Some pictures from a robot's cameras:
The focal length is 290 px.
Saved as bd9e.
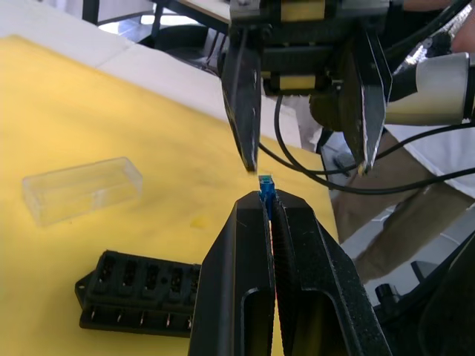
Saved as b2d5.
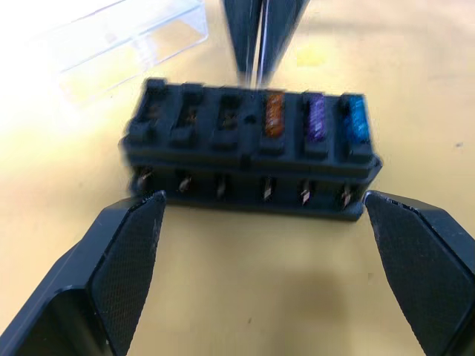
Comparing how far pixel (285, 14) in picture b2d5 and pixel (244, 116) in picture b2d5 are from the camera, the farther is pixel (244, 116) in picture b2d5.
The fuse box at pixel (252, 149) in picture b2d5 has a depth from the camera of 4.3in.
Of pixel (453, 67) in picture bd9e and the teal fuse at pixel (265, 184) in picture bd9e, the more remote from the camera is pixel (453, 67) in picture bd9e.
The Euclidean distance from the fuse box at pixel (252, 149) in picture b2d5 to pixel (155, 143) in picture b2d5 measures 1.5in.
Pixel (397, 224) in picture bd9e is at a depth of 36.6in.
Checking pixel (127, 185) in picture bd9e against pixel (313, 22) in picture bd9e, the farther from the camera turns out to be pixel (127, 185) in picture bd9e.
